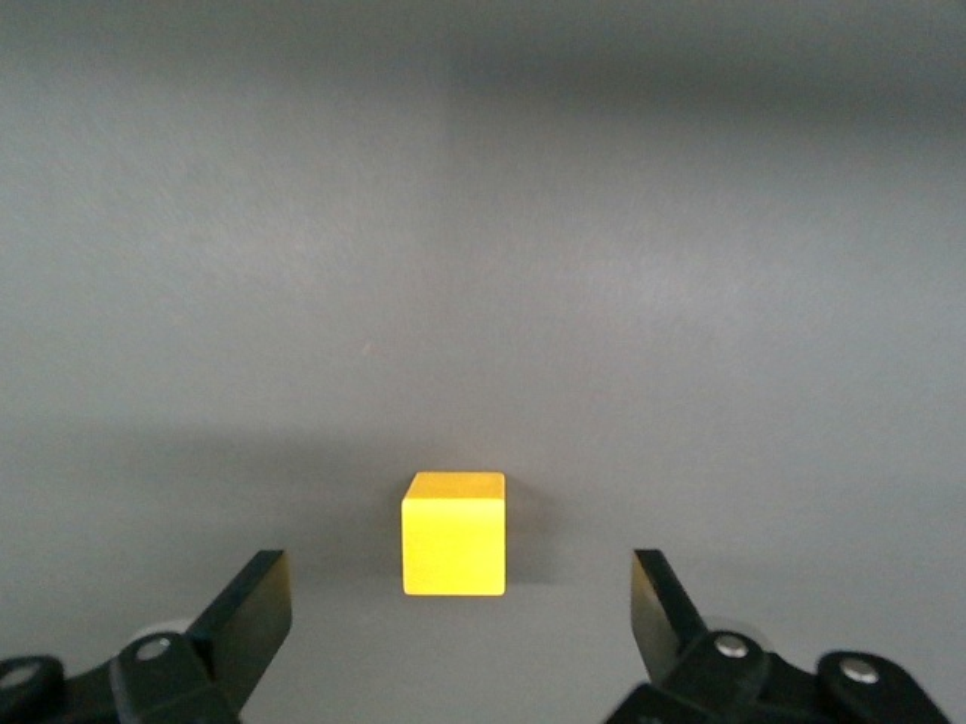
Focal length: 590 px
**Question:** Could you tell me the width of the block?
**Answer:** 2.0 inches

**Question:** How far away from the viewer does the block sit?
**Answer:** 11.2 inches

